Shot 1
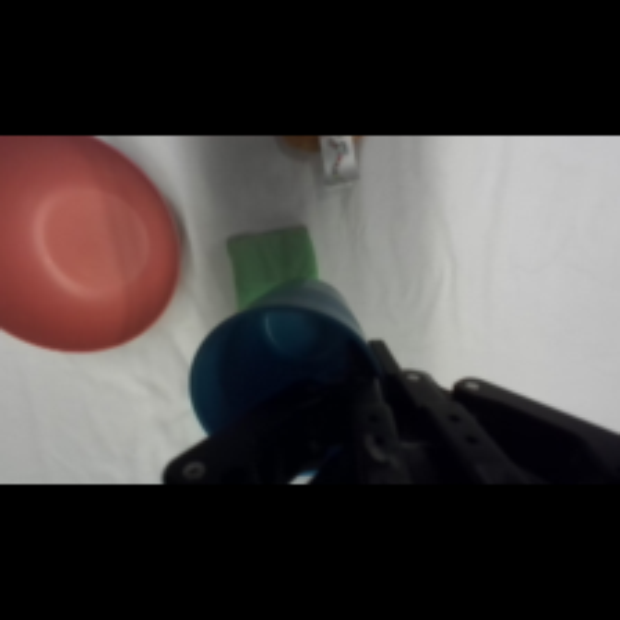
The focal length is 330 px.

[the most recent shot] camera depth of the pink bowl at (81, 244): 31.8 cm
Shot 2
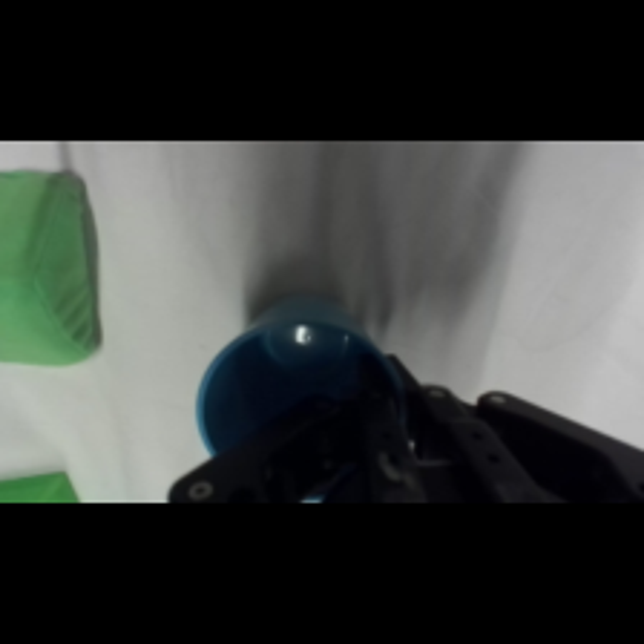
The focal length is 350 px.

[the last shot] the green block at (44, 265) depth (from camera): 15.1 cm
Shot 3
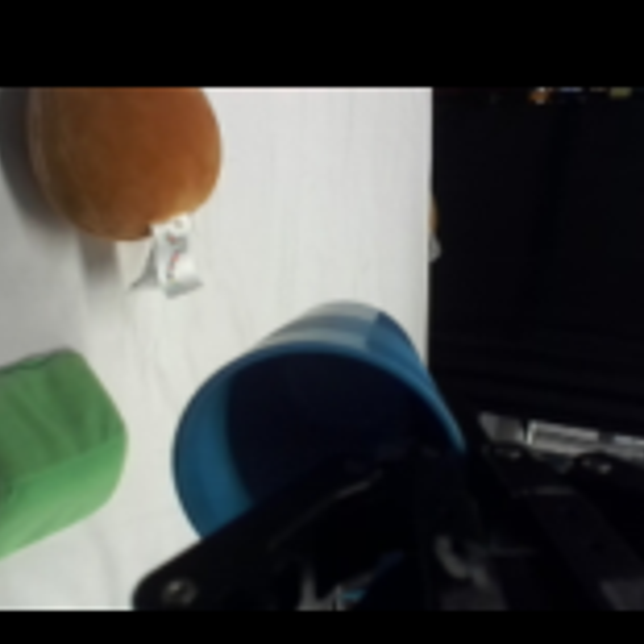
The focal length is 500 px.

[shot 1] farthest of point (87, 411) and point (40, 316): Point (87, 411)
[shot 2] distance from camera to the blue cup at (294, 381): 19.7 cm
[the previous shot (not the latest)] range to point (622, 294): 21.0 cm
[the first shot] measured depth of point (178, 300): 34.6 cm
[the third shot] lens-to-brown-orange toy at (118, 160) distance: 24.8 cm
